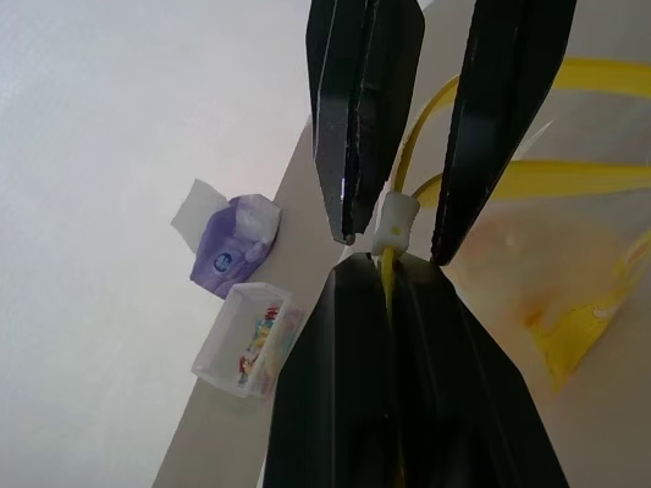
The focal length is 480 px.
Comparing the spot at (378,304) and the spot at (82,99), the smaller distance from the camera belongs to the spot at (378,304).
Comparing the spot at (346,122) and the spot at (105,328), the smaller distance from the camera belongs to the spot at (346,122).
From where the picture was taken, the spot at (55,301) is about 72.1 cm away.
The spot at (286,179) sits 73.7 cm from the camera.
